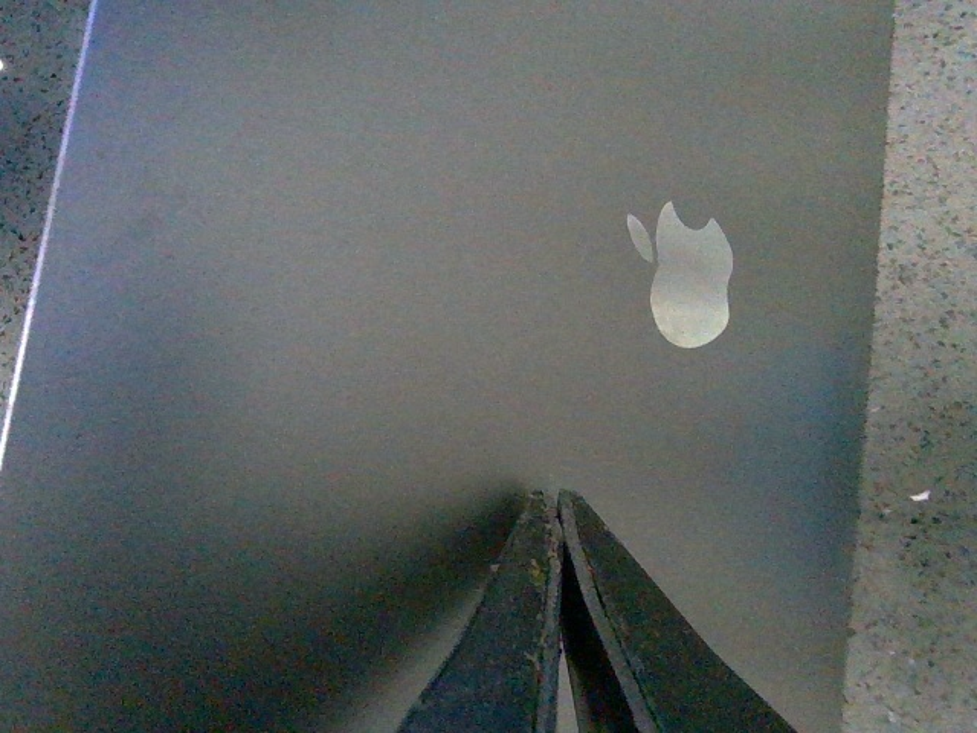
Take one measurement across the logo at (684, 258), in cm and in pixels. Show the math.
Real size ~ 3.4 cm
Edge pixels: (668, 201), (709, 343)
Apparent size = sqrt((709 - 668)**2 + (343 - 201)**2) = 148 px
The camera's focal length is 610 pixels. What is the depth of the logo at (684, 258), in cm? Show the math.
Depth = focal length * real size / apparent size = 610 * 3.4 / 148 = 14.0 cm
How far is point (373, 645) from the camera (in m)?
0.09
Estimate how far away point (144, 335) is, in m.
0.07
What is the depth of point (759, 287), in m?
0.16
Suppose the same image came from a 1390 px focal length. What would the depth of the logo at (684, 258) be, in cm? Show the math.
Depth = focal length * real size / apparent size = 1390 * 3.4 / 148 = 31.9 cm
